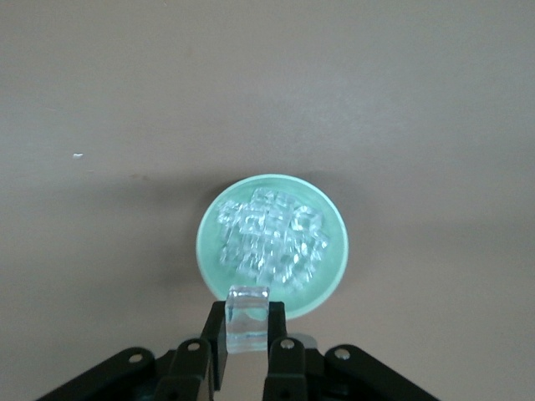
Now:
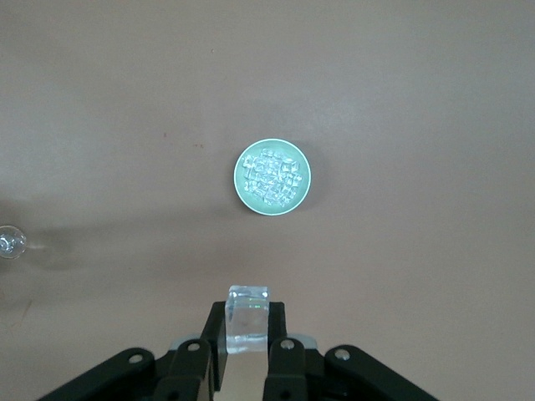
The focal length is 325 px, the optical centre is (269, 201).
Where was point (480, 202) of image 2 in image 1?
out of view
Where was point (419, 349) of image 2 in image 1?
out of view
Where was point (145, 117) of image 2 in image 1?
[37, 122]
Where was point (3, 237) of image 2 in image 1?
out of view
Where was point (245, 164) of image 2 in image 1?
[221, 217]
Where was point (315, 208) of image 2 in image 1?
[349, 292]
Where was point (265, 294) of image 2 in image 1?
moved
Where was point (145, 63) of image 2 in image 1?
[33, 18]
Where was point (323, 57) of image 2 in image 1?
[375, 13]
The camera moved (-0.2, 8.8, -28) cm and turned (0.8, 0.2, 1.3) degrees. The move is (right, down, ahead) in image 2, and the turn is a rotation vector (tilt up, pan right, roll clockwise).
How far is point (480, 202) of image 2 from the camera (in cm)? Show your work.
Same point in image 1: out of view, so can't triangulate
Depth ≈ 62.3 cm
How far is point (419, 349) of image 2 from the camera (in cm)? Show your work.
Same point in image 1: out of view, so can't triangulate
Depth ≈ 67.2 cm
